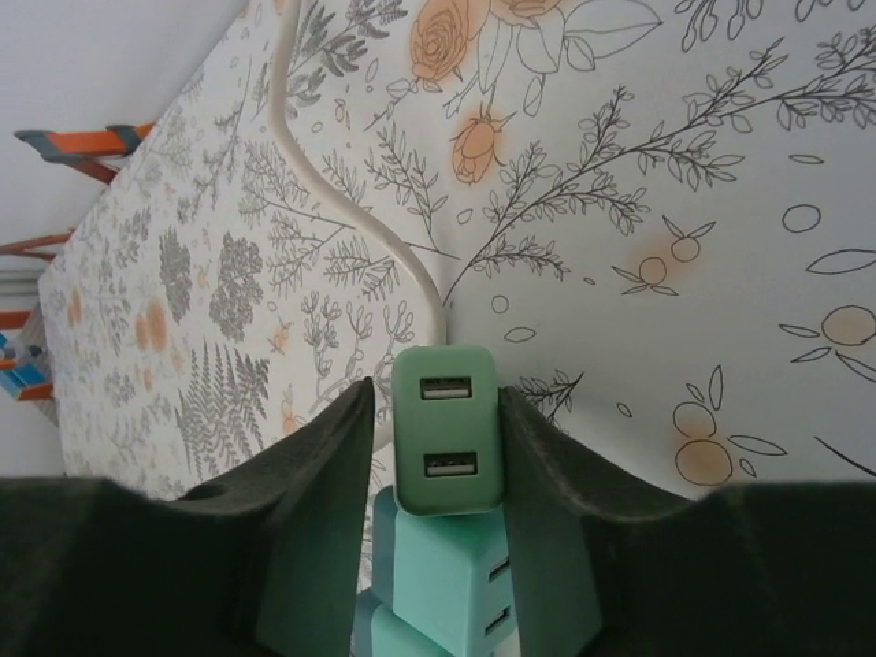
- TCP lateral offset to the teal plug seen at (445,386): 3 mm right
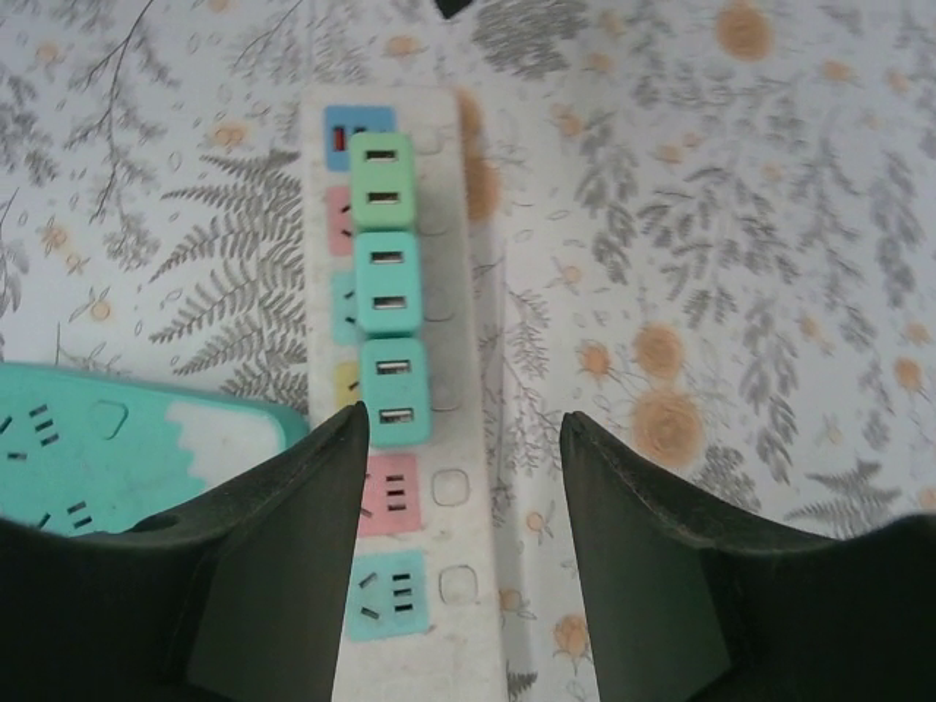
- TCP lateral offset to the teal plug seen at (395,364): 27 mm left
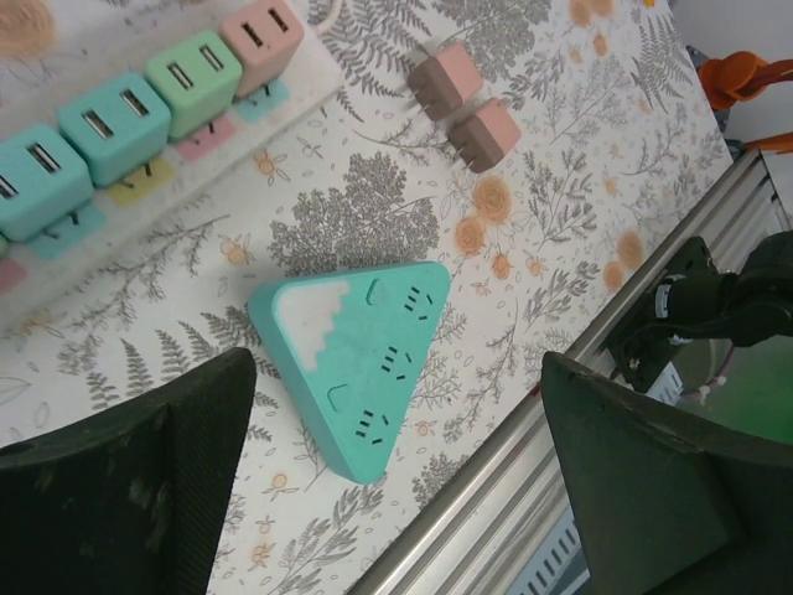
- TCP lateral offset to the socket seen at (348,335): 27 mm left
